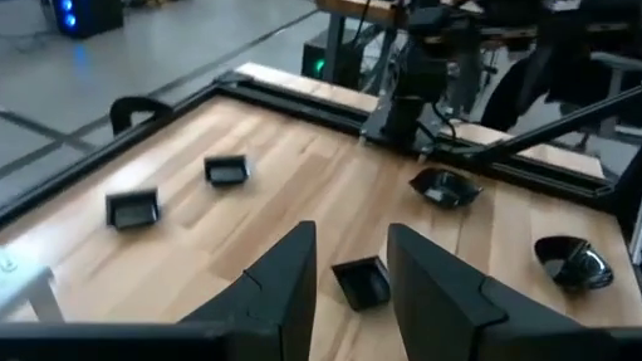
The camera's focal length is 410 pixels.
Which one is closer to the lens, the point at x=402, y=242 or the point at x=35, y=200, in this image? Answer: the point at x=402, y=242
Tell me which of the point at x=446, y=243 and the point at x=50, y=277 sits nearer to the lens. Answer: the point at x=50, y=277
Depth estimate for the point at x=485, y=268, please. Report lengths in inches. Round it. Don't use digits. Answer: twenty inches
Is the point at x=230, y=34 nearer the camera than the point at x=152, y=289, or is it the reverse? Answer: the point at x=152, y=289
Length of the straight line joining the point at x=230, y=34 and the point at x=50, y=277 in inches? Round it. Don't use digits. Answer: one hundred forty-five inches
